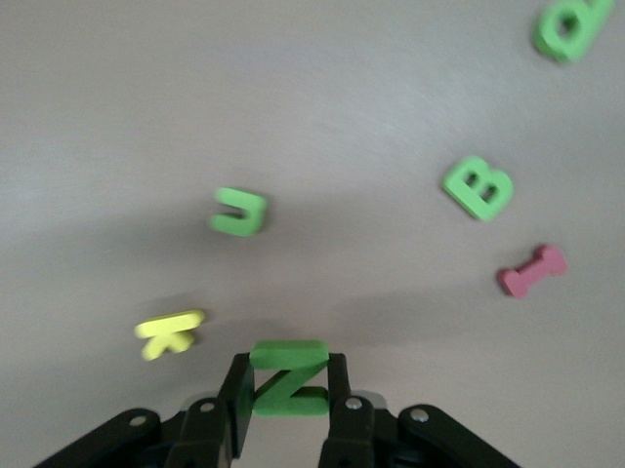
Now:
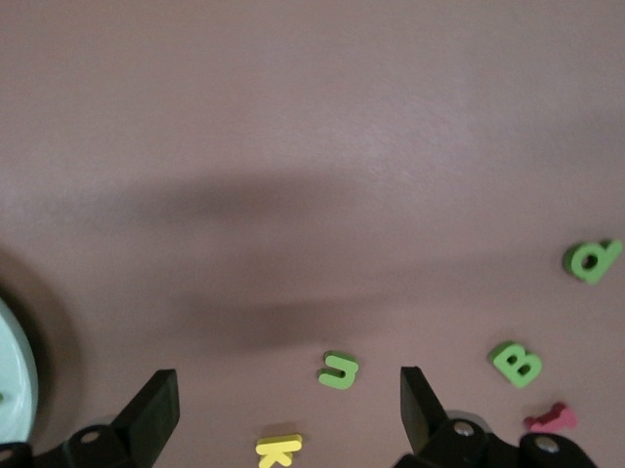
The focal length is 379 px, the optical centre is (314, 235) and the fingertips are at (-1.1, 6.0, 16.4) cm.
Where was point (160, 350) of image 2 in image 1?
out of view
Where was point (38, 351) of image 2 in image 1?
out of view
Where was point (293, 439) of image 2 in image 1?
[186, 313]
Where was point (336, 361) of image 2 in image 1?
[234, 197]
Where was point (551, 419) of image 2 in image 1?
[532, 267]
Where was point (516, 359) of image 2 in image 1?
[477, 178]
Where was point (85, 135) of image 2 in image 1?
out of view
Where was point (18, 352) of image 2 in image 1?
out of view
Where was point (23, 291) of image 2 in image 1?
out of view
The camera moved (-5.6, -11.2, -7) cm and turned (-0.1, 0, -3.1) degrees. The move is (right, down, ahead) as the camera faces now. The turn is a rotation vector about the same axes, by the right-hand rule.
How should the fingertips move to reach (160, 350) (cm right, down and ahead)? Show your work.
Match in image 1: out of view, so can't triangulate
Depth ≈ 27.2 cm
Right of the camera = (x - centre x) * depth / focal length = (160 - 314) * 27.2 / 379 = -11.1 cm
Down from the camera = (y - centre y) * depth / focal length = (350 - 235) * 27.2 / 379 = 8.3 cm
From the fingertips = (right, down, depth) - fingertips = (-11.1, 8.3, 27.2) - (-1.1, 6.0, 16.4) = (-10.0, 2.3, 10.8) cm
Between the fingers? no
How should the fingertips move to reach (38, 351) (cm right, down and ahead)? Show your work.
Match in image 1: out of view, so can't triangulate
Depth ≈ 27.3 cm
Right of the camera ≈ -20.1 cm
Down from the camera ≈ 8.5 cm
From the fingertips = (right, down, depth) - fingertips = (-20.1, 8.5, 27.3) - (-1.1, 6.0, 16.4) = (-19.0, 2.5, 10.9) cm
Between the fingers? no
